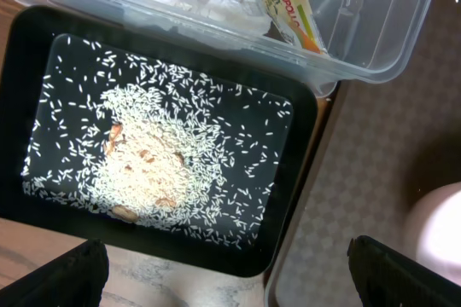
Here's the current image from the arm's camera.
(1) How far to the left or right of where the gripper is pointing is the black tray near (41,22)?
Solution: 0.164 m to the left.
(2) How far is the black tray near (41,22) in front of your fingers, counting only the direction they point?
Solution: 0.199 m.
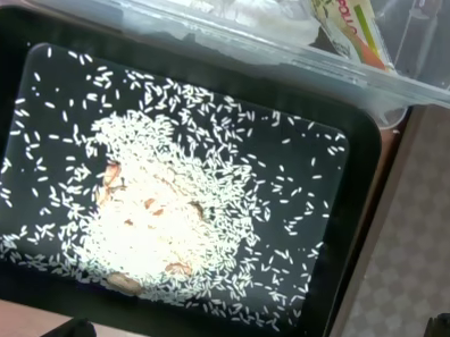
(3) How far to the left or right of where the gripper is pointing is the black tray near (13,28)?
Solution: 0.164 m to the left.
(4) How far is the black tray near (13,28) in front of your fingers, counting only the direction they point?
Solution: 0.199 m.
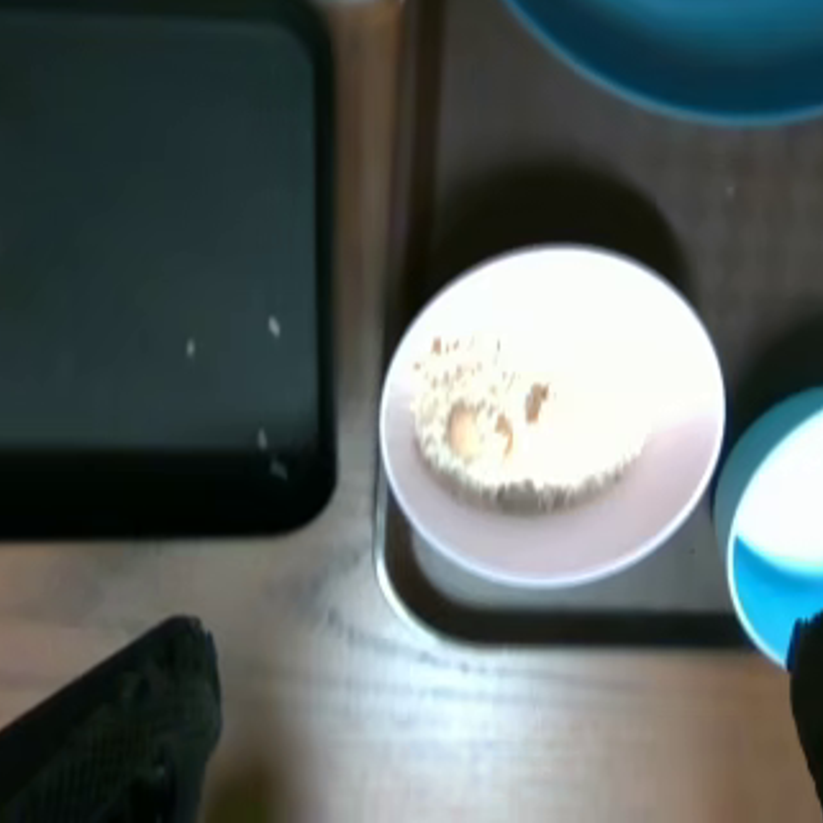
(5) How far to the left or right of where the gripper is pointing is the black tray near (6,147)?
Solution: 0.170 m to the left.
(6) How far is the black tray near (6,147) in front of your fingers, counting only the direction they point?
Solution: 0.220 m.
